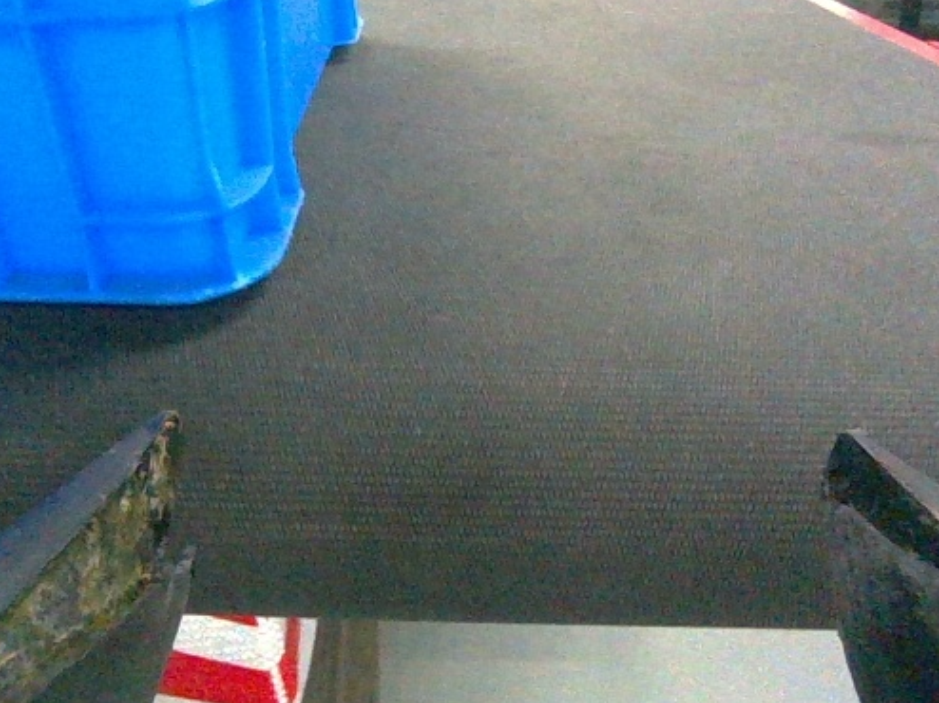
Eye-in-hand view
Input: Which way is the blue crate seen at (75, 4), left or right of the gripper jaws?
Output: I'm going with left.
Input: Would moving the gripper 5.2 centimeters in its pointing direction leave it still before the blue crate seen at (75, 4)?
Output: Yes
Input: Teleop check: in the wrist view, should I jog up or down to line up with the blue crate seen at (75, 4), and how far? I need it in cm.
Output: Moving 3.2 centimeters up aligns it.
